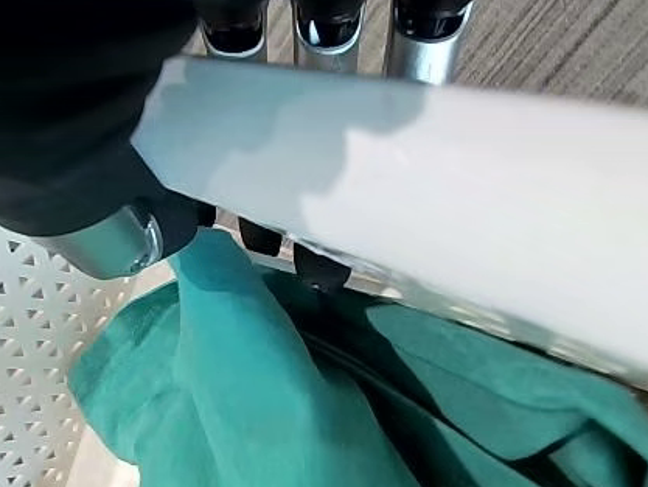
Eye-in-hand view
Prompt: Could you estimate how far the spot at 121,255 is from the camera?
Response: The depth is 3.8 inches.

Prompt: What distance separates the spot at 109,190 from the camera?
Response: Its depth is about 3.1 inches.

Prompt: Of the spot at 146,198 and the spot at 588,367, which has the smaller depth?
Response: It's the spot at 146,198.

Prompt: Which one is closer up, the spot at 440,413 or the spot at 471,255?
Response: Should be the spot at 471,255.

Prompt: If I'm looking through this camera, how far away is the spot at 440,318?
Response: It's roughly 5.5 inches from the lens.

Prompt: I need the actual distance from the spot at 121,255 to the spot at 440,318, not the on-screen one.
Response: Roughly 3.4 inches.

